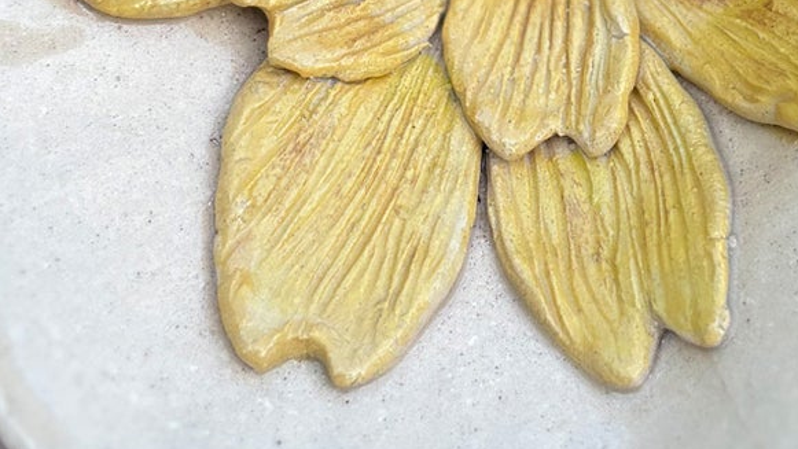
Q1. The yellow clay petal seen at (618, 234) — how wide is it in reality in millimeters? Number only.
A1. 26

